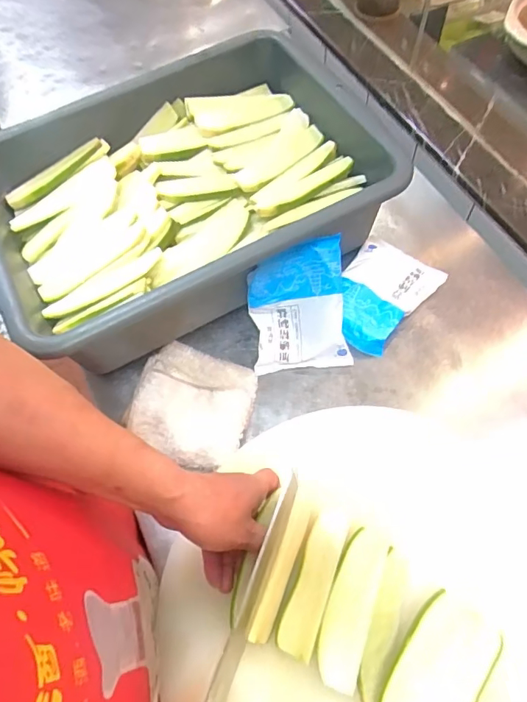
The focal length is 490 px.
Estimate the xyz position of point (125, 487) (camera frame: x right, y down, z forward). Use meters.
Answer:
(-0.111, 0.110, 0.395)

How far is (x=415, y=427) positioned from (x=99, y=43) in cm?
103.6

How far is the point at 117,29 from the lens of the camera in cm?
105.5

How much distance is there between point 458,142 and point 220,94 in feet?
1.318

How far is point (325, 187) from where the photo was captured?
67.3cm

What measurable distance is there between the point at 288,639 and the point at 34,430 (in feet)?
0.987

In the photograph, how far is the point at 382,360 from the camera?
2.104ft

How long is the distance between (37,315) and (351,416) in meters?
0.395

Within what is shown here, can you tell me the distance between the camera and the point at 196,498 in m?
0.410

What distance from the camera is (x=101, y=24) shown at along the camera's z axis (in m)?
1.067

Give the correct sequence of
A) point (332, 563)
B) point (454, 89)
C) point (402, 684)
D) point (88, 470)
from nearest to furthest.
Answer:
1. point (88, 470)
2. point (402, 684)
3. point (332, 563)
4. point (454, 89)

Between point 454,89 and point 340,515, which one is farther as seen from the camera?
point 454,89

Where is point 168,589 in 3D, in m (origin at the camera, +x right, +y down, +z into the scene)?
(-0.095, 0.239, 0.492)

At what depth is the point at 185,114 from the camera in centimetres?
74.0

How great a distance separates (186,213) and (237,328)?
0.170 m

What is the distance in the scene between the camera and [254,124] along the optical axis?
0.743 meters

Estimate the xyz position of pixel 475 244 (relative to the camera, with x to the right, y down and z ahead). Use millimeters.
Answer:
(336, -168, 774)

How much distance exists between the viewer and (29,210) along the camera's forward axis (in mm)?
692

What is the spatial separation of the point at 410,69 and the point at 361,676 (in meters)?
0.981

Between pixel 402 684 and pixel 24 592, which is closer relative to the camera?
pixel 24 592

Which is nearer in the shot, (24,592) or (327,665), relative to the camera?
(24,592)

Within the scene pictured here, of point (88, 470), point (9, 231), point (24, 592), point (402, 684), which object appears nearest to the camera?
point (24, 592)

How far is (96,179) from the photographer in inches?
27.66
